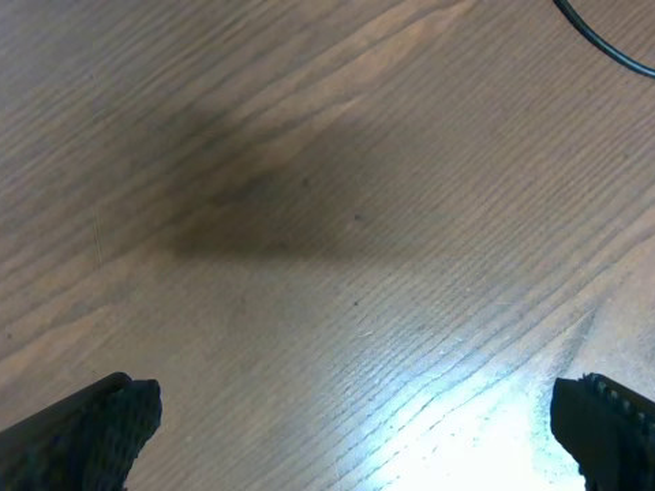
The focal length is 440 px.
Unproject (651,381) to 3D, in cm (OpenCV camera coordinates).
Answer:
(18.0, 7.6, 23.2)

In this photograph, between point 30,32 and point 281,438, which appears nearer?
point 281,438

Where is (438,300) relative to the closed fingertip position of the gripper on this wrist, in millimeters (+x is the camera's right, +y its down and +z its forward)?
(57, -3, 149)

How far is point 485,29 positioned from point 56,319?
300 mm

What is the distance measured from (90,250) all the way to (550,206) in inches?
10.35

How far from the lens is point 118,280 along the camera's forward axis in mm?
256

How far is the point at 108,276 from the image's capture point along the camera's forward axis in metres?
0.26

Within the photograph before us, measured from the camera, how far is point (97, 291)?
25.6cm

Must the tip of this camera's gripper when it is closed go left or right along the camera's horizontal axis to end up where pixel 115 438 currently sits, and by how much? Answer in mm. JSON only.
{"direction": "left", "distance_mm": 47}

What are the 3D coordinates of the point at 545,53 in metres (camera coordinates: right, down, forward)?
(0.131, -0.115, 0.256)

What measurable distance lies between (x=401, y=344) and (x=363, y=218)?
73 mm

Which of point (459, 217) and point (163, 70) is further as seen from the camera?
point (163, 70)

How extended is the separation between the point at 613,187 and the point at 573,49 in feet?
0.29

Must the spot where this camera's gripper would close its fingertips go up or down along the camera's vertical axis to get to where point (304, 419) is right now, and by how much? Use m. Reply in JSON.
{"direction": "down", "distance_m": 0.061}

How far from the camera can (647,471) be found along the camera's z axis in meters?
0.07

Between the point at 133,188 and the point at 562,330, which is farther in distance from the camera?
the point at 133,188

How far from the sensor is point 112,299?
0.835 ft

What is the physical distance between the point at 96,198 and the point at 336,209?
13.8 cm

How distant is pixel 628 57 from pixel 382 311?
0.697 feet

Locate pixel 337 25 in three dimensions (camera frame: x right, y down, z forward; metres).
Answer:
(0.007, -0.133, 0.266)

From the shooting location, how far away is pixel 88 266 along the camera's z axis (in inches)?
10.14

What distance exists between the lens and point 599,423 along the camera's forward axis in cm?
8.2

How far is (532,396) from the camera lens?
0.771ft

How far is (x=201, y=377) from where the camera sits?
247 millimetres

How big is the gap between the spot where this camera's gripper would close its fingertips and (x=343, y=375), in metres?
0.15
